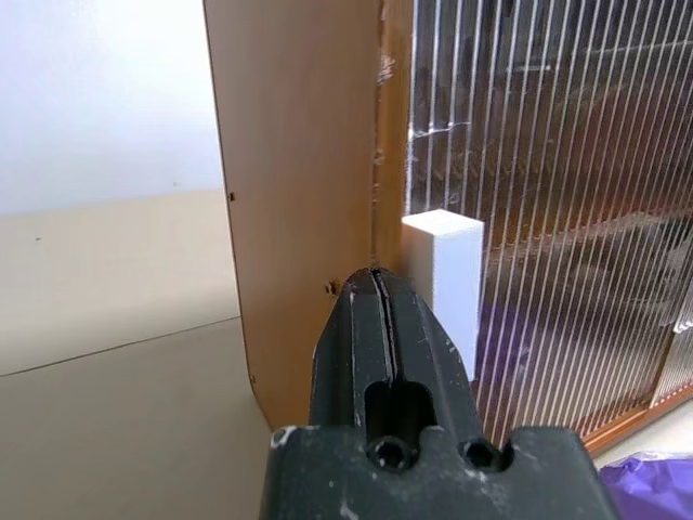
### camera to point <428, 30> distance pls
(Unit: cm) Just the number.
10

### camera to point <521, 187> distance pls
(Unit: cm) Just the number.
14

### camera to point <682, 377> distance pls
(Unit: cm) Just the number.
27

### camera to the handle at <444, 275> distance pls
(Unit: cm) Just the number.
11

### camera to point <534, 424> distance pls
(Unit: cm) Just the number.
20

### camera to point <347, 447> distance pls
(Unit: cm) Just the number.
6

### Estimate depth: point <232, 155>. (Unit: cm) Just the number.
22

